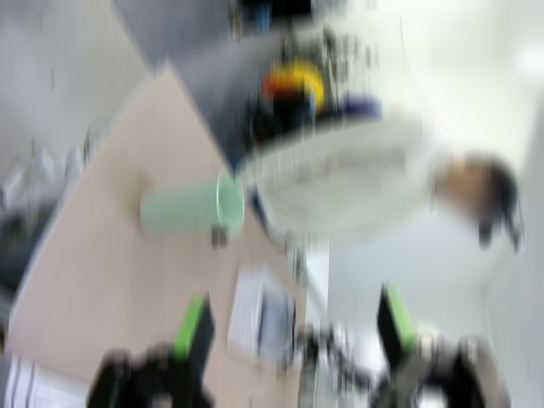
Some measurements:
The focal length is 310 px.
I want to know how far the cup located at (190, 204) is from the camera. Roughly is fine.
Approx. 43 cm
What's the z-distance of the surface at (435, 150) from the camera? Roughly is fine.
Approx. 86 cm
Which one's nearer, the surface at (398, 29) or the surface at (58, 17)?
The surface at (58, 17)
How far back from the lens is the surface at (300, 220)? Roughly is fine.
Approx. 105 cm
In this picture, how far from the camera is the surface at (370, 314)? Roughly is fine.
Approx. 350 cm
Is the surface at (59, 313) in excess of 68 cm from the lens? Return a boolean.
False
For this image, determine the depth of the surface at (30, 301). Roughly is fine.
Approx. 27 cm
